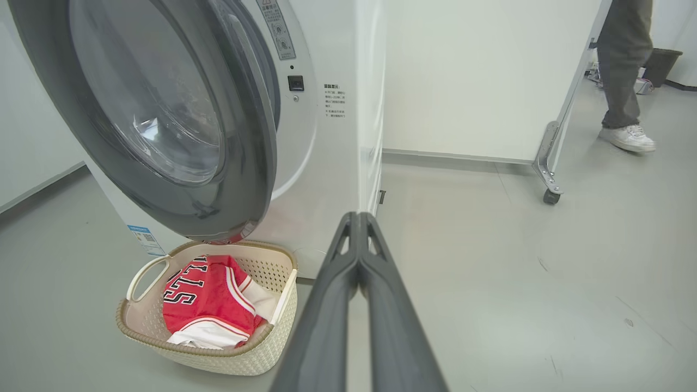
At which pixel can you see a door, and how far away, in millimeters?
(71, 109), 423 mm
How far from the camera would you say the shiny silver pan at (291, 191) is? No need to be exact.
I can't spot any shiny silver pan.
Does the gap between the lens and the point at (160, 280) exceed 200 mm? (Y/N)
Y
